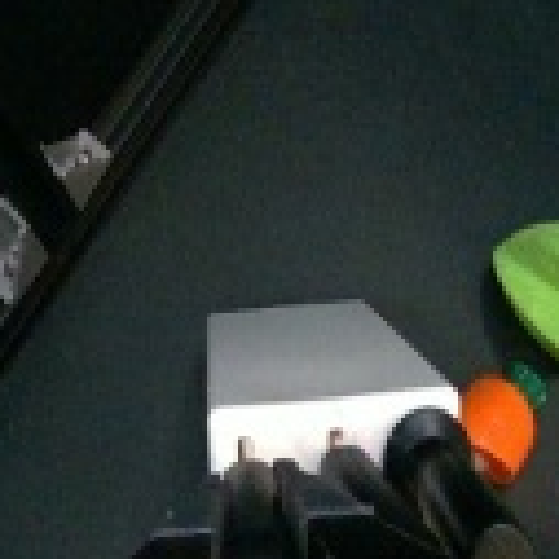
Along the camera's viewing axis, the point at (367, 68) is 38.5 cm out.
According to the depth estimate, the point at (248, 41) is 39.5 cm from the camera.
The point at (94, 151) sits 35.3 cm from the camera.
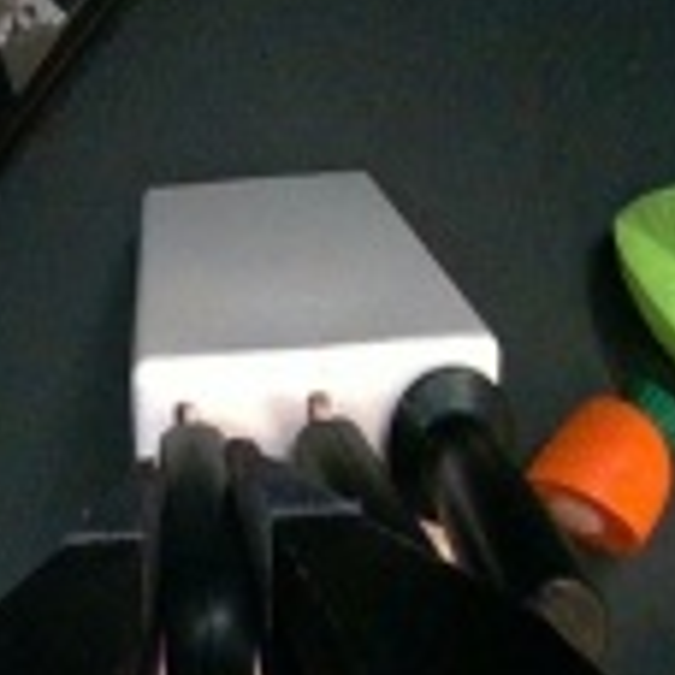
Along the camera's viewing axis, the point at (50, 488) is 30.6 cm out.
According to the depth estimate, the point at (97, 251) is 32.3 cm from the camera.
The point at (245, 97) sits 34.1 cm from the camera.
